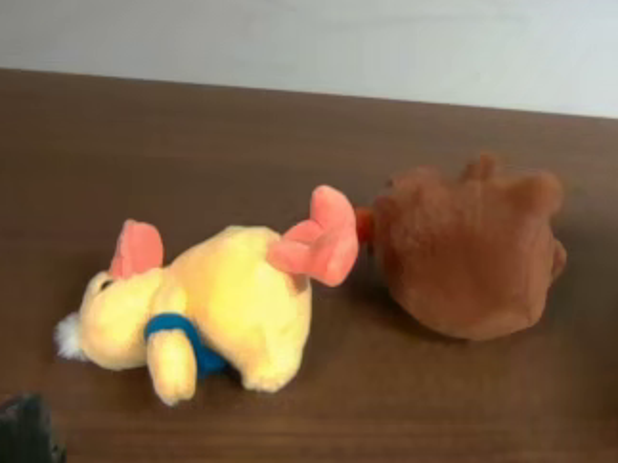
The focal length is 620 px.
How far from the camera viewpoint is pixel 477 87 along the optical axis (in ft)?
2.03

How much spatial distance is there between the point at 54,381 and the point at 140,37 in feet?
1.30

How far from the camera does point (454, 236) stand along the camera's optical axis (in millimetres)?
323

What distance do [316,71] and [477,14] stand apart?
167mm

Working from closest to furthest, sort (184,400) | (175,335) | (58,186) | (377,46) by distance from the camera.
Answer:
(175,335) < (184,400) < (58,186) < (377,46)

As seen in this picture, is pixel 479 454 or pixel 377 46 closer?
pixel 479 454

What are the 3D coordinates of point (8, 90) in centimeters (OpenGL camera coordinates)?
(-27.5, 13.0, -58.9)

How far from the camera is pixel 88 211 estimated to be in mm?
438

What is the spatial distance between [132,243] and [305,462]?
0.439ft

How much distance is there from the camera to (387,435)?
0.30 meters

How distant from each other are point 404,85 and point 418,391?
1.262 feet

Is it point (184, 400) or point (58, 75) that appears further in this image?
point (58, 75)

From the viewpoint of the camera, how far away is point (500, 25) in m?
0.58

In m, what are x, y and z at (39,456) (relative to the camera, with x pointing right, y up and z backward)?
(-0.040, -0.033, -0.096)

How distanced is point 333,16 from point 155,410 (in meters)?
0.42

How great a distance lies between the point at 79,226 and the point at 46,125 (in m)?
0.16

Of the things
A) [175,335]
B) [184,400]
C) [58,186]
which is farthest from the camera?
[58,186]

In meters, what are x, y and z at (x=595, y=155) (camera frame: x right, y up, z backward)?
(0.265, 0.070, -0.551)

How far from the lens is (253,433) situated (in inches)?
11.64

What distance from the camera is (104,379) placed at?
0.32 metres

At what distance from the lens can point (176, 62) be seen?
625 millimetres

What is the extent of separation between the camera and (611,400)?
318 millimetres
